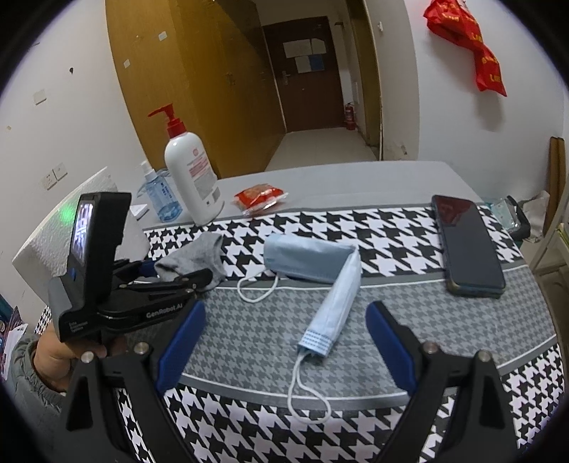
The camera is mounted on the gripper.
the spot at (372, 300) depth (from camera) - 0.18 meters
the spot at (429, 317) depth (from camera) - 0.15 meters
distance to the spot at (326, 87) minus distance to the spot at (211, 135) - 1.53 meters
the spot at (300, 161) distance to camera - 2.34 meters
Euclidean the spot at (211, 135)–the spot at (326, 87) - 2.60 meters
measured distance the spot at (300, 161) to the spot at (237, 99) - 1.01 meters
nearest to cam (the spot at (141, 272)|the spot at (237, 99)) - The spot at (141, 272)
